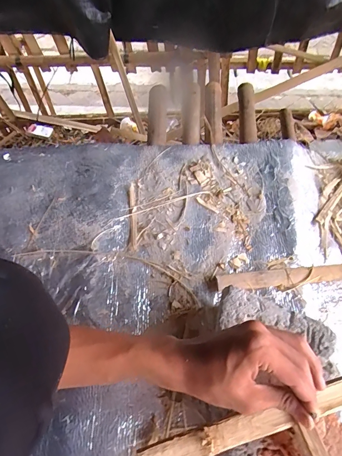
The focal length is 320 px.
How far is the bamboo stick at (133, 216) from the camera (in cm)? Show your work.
Edge pixels: (132, 182), (133, 249)
Physical size ≈ 12.8 cm
Size in the image = √((133 - 132)² + (249 - 182)²) = 67 px
Depth = focal length · physical size / size in the image = 320 · 12.8 / 67 = 61.1 cm
